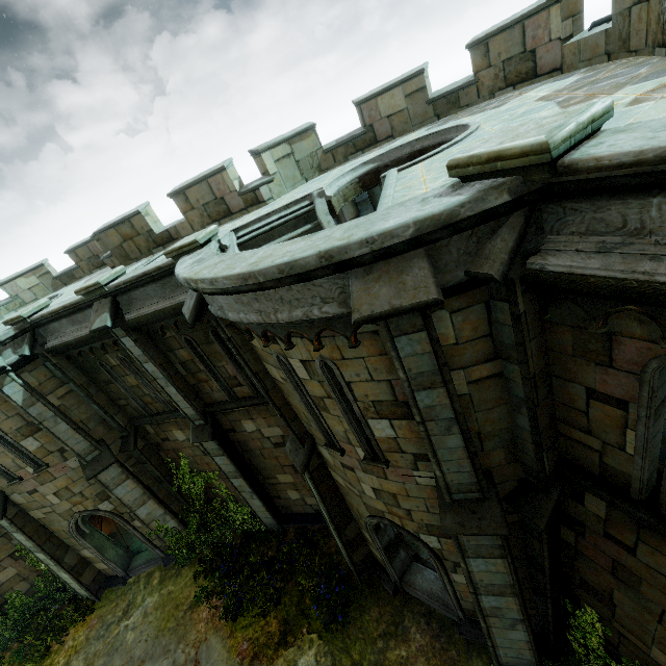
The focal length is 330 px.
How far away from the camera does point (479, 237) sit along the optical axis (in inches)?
127

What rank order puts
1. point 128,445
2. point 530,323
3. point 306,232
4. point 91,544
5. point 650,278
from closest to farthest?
point 650,278 → point 530,323 → point 306,232 → point 128,445 → point 91,544

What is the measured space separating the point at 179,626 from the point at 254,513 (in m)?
4.10

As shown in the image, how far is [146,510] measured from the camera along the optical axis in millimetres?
12273

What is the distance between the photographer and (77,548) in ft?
42.9

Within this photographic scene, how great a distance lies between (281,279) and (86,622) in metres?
17.3

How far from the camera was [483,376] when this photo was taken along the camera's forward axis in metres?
4.43

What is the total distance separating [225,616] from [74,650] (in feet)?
21.2

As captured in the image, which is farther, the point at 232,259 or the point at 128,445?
the point at 128,445

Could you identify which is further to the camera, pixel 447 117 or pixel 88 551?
pixel 88 551

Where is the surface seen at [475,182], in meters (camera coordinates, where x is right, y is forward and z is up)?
(1.35, 3.17, 1.43)

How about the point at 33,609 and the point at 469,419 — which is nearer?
the point at 469,419

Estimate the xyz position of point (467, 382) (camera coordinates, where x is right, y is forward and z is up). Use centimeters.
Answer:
(182, 449, -67)

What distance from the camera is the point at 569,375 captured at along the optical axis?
13.5 feet

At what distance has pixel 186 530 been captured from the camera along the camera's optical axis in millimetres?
12898

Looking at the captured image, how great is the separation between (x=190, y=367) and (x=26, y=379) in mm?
5195

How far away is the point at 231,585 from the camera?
11.7 m

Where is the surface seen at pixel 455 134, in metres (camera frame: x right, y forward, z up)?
(2.75, 7.50, 4.46)

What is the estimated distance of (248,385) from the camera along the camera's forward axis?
32.1 feet

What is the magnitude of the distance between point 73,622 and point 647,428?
19256 mm

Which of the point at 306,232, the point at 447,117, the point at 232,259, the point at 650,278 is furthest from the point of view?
the point at 447,117

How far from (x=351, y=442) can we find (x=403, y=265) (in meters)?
4.01

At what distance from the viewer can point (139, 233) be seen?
1163cm
